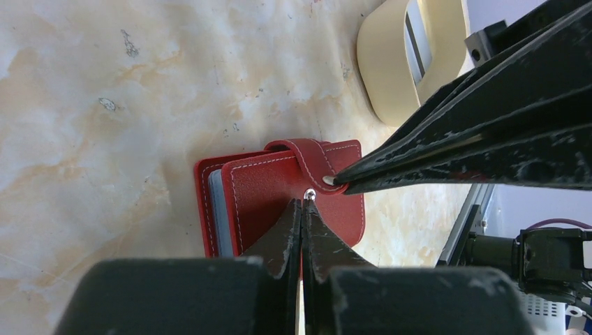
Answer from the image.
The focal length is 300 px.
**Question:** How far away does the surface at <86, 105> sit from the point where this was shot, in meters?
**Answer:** Depth: 0.106m.

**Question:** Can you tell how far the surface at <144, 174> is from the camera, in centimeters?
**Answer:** 12.1cm from the camera.

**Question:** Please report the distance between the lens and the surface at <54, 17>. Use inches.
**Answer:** That's 3.9in.

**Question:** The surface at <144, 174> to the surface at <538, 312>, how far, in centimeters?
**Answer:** The distance is about 85.4cm.

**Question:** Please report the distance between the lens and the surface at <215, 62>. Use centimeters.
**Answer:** About 14.6cm.

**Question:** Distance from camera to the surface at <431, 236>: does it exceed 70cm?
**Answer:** nope

